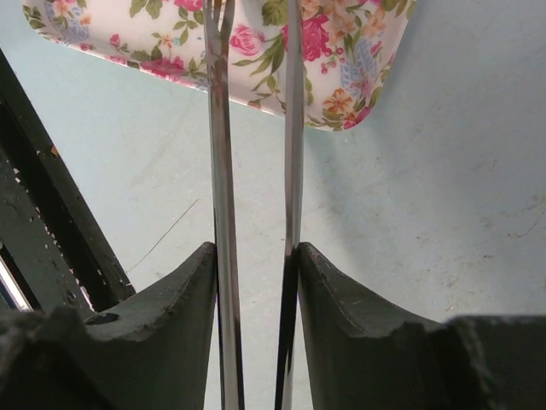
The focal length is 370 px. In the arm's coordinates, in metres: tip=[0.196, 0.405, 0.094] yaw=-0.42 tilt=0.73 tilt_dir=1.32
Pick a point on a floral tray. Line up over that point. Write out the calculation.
Floral tray: pixel (144, 33)
Going straight down, the gripper lands at: (277, 212)
Offset right in the image: about -0.078 m
Offset up in the image: about 0.110 m
Image right, in the arm's axes = (cos(yaw), sin(yaw)) = (cos(-0.42), sin(-0.42)) = (0.913, -0.408)
Image up, in the arm's axes = (-sin(yaw), cos(yaw)) = (0.408, 0.913)
Move = offset right * image right + offset up * image up = -0.078 * (0.913, -0.408) + 0.110 * (0.408, 0.913) = (-0.026, 0.132) m
Target = tip + move = (0.196, 0.405) + (-0.026, 0.132) = (0.170, 0.537) m
Distance to move = sqrt((-0.026)^2 + 0.132^2) = 0.135 m
Lined up before the move (within 0.02 m)? 0.135 >= 0.02, so no
